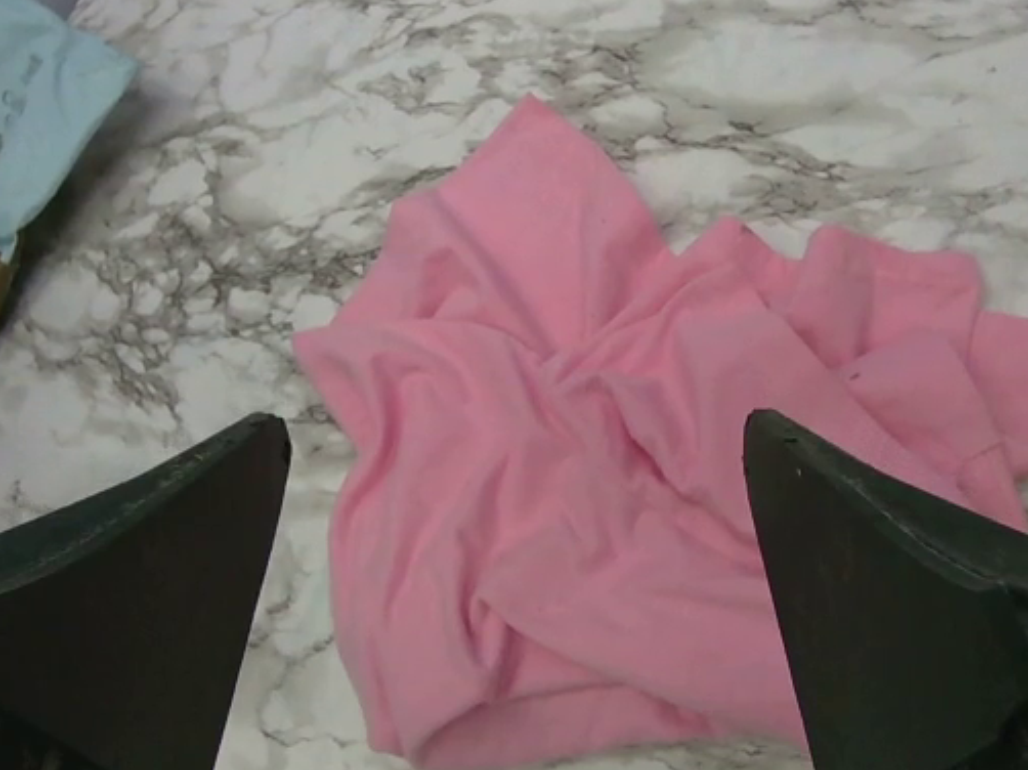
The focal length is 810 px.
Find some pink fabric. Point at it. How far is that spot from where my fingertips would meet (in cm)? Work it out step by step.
Where the fingertips would meet: at (511, 430), depth ≈ 14.9 cm
Pink fabric: at (541, 379), depth ≈ 37.7 cm
Ahead = object depth - fingertip depth = 37.7 - 14.9 = 22.8 cm
Right of the fingertips ≈ 0.5 cm
Down from the fingertips ≈ 0.7 cm
Total distance = √(ahead² + right² + down²) = √(22.8² + 0.5² + 0.7²) = 22.8 cm
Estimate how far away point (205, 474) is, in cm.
11.4
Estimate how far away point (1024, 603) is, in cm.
6.2
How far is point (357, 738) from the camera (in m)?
0.371
